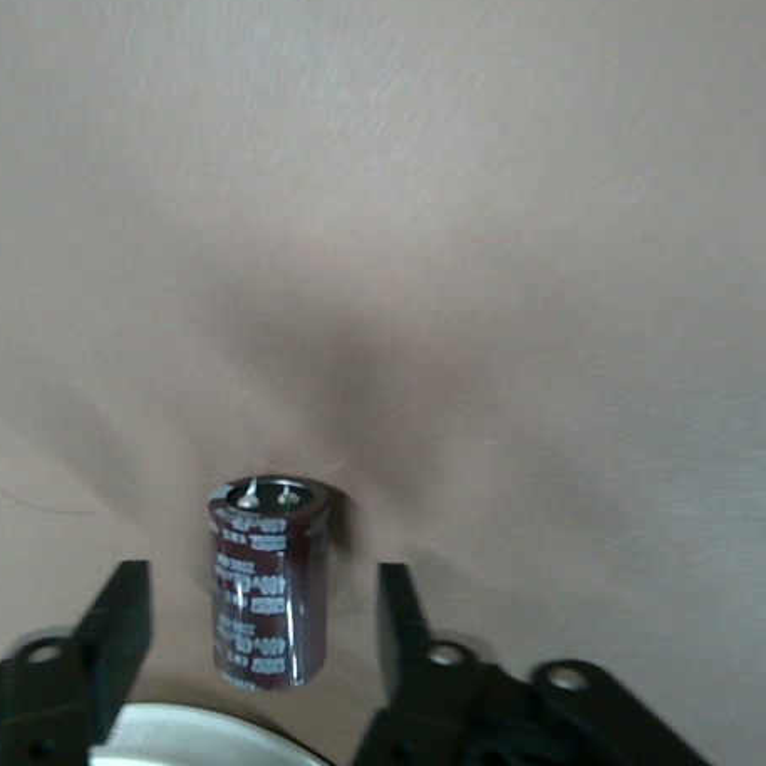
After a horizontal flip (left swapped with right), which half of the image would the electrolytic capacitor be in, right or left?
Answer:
Right.
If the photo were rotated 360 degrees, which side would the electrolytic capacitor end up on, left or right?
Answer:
Left.
